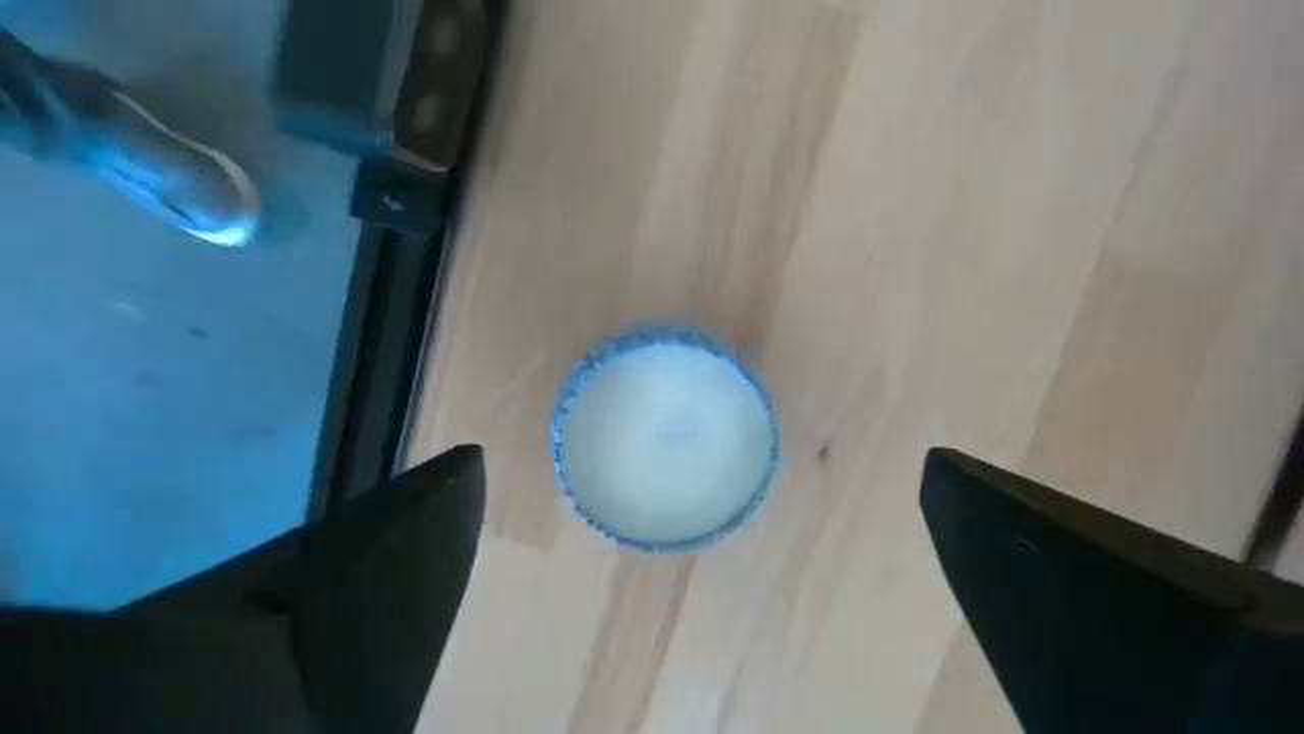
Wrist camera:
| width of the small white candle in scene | 6 cm |
